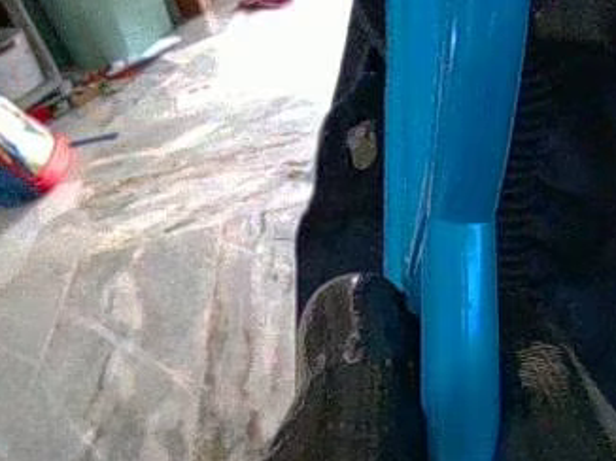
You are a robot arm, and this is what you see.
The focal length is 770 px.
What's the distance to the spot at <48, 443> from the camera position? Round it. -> ~1.23m.
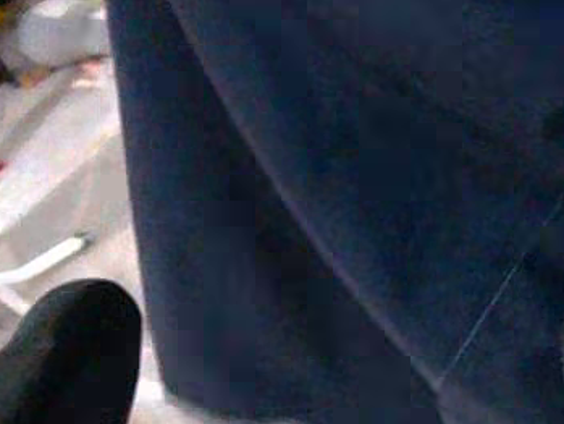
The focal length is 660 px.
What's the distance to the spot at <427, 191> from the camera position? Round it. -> ~0.13m.
